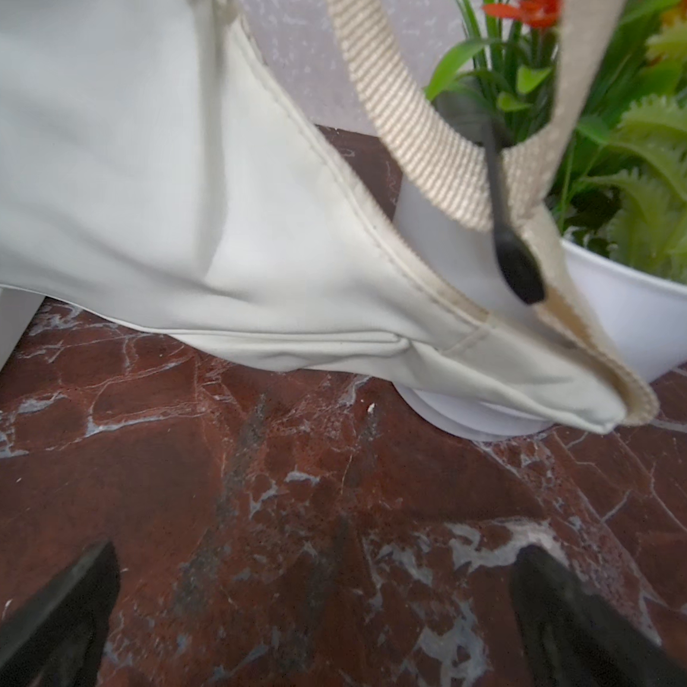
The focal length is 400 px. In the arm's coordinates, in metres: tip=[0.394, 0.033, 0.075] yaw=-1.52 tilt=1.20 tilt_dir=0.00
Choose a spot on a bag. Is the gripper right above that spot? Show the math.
Bag: at (44, 133)
Going straight down, the gripper lands at: (288, 615)
Offset right in the image ≈ -0.082 m
Offset up in the image ≈ 0.083 m
Image right, in the arm's axes = (cos(yaw), sin(yaw)) = (cos(-1.52), sin(-1.52)) = (0.051, -0.999)
Image up, in the arm's axes = (-sin(yaw), cos(yaw)) = (0.999, 0.051)
Move = offset right × image right + offset up × image up = -0.082 × (0.051, -0.999) + 0.083 × (0.999, 0.051) = (0.079, 0.086) m
Goal = tip + move = (0.394, 0.033) + (0.079, 0.086) = (0.473, 0.119) m
Distance to move = √(0.079² + 0.086²) = 0.117 m
Lined up (within 0.02 m)? 0.117 ≥ 0.02, so no
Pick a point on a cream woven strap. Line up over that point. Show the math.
Cream woven strap: at (437, 156)
Going straight down, the gripper lands at: (288, 615)
Offset right in the image ≈ 0.012 m
Offset up in the image ≈ 0.046 m
Image right, in the arm's axes = (cos(yaw), sin(yaw)) = (cos(-1.52), sin(-1.52)) = (0.051, -0.999)
Image up, in the arm's axes = (-sin(yaw), cos(yaw)) = (0.999, 0.051)
Move = offset right × image right + offset up × image up = 0.012 × (0.051, -0.999) + 0.046 × (0.999, 0.051) = (0.047, -0.010) m
Goal = tip + move = (0.394, 0.033) + (0.047, -0.010) = (0.441, 0.023) m
Distance to move = √(0.047² + (-0.010)²) = 0.048 m
Lined up to begin with (within 0.02 m)? 0.048 ≥ 0.02, so no
